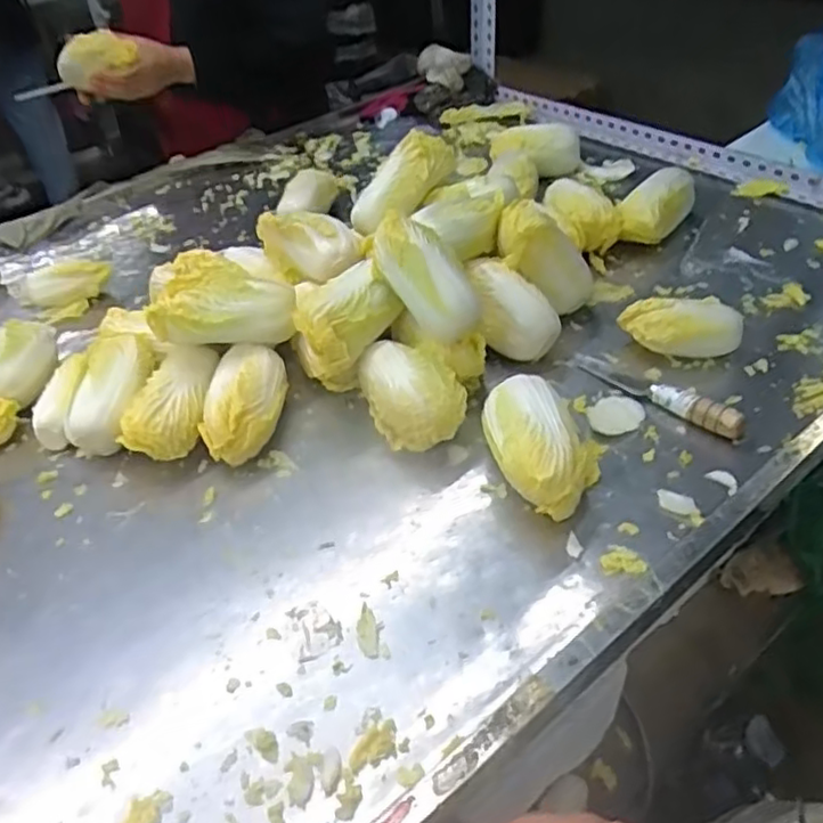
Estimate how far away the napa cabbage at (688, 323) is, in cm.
76.5
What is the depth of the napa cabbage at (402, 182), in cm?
87.9
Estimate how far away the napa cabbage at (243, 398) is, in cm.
73.3
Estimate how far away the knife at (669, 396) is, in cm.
72.4
